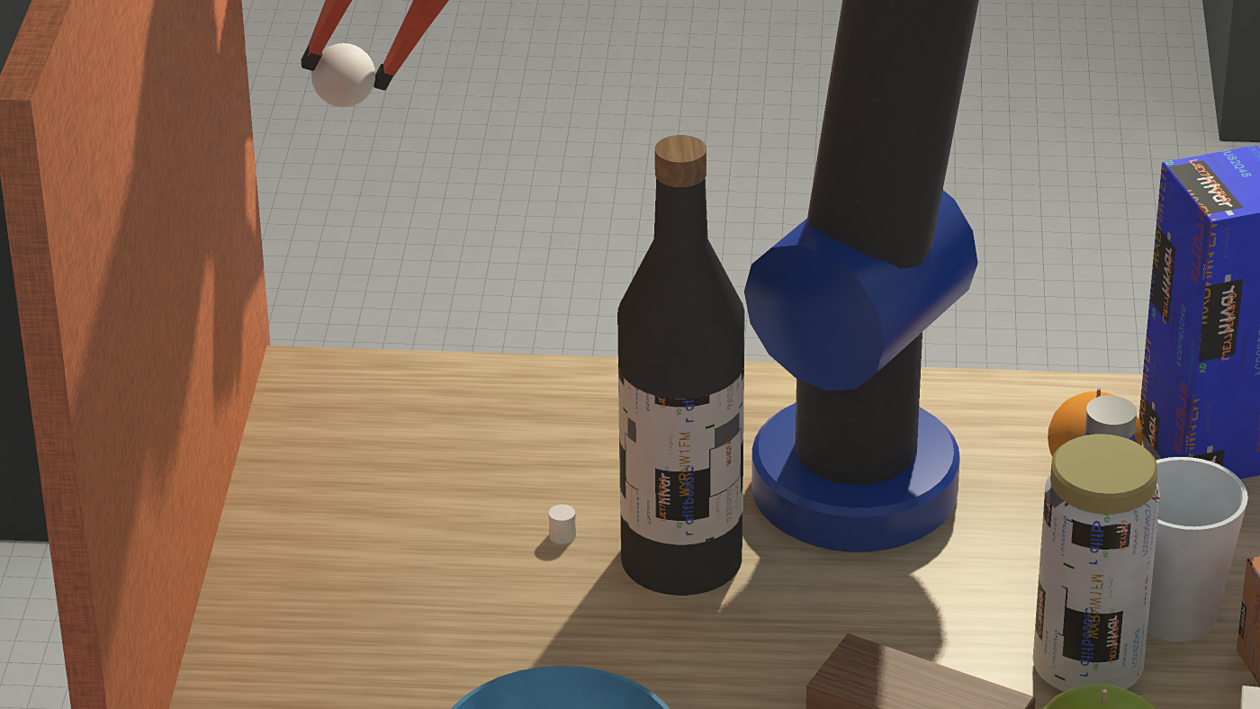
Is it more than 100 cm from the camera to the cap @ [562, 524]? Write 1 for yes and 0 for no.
1
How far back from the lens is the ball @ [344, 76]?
235 cm
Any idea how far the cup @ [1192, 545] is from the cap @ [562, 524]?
40 cm
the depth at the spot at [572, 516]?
223 cm
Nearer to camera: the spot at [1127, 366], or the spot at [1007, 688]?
The spot at [1007, 688]
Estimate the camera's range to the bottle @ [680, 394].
210 cm
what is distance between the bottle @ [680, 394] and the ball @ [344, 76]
39 cm
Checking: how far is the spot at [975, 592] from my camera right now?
219 cm
